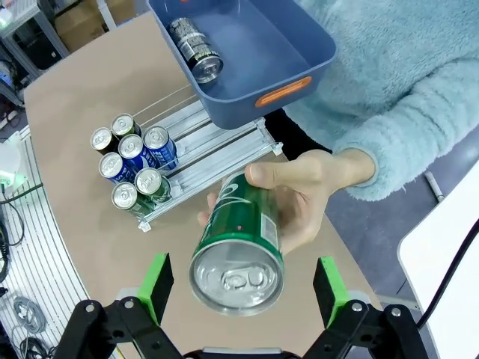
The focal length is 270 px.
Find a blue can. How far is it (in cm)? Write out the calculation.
Pixel: (157, 140)
Opposite edges: (152, 154), (172, 141)
Size in pixels = √((172 - 152)² + (154 - 141)²) = 24 px
Physical size ≈ 4.8 cm
Distance from the camera = focal length × physical size / size in pixels = 270 × 4.8 / 24 = 54.0 cm
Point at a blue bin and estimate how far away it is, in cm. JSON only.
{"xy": [275, 51], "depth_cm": 41.1}
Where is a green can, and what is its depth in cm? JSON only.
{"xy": [127, 200], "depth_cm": 46.9}
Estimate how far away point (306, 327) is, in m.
0.55
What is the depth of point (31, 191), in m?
0.74
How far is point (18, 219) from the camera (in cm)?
71.2
